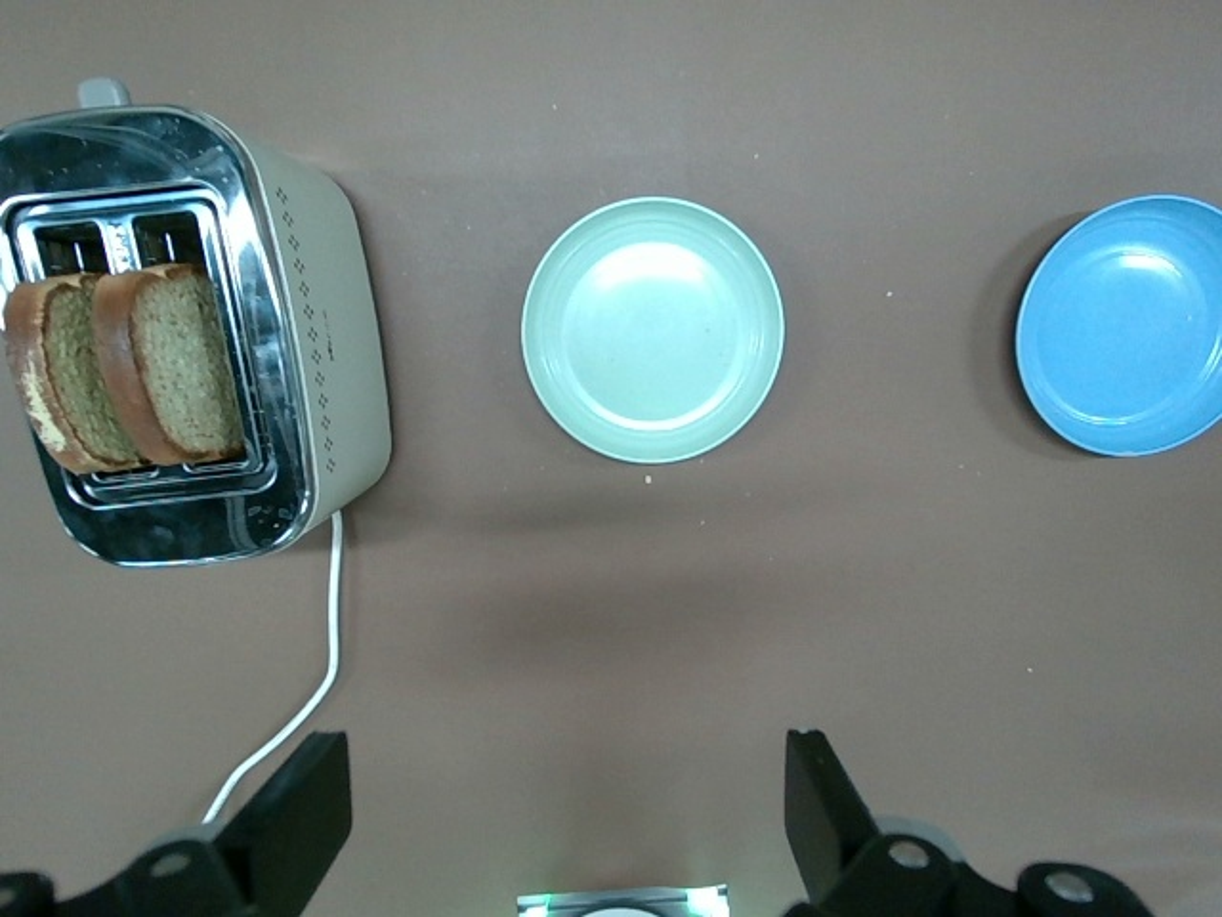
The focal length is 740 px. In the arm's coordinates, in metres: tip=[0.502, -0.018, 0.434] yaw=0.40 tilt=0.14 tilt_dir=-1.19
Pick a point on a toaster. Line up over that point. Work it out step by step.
Toaster: pixel (117, 186)
Spot straight below the gripper: (604, 424)
Offset right in the picture ≈ -0.247 m
Offset up in the picture ≈ 0.161 m
Picture right, in the arm's axes = (cos(yaw), sin(yaw)) = (cos(0.40), sin(0.40)) = (0.921, 0.389)
Picture up, in the arm's axes = (-sin(yaw), cos(yaw)) = (-0.389, 0.921)
Move = offset right × picture right + offset up × picture up = -0.247 × (0.921, 0.389) + 0.161 × (-0.389, 0.921) = (-0.290, 0.052) m
Goal = tip + move = (0.502, -0.018) + (-0.290, 0.052) = (0.212, 0.034) m
Length of the move = √((-0.290)² + 0.052²) = 0.295 m
Lined up already (within 0.02 m)? 0.295 ≥ 0.02, so no
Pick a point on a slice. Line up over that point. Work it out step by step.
Slice: pixel (159, 333)
Spot straight below the gripper: (604, 424)
Offset right in the picture ≈ -0.222 m
Offset up in the picture ≈ 0.085 m
Picture right, in the arm's axes = (cos(yaw), sin(yaw)) = (cos(0.40), sin(0.40)) = (0.921, 0.389)
Picture up, in the arm's axes = (-sin(yaw), cos(yaw)) = (-0.389, 0.921)
Move = offset right × picture right + offset up × picture up = -0.222 × (0.921, 0.389) + 0.085 × (-0.389, 0.921) = (-0.238, -0.008) m
Goal = tip + move = (0.502, -0.018) + (-0.238, -0.008) = (0.264, -0.026) m
Length of the move = √((-0.238)² + (-0.008)²) = 0.238 m
Lined up already (within 0.02 m)? 0.238 ≥ 0.02, so no
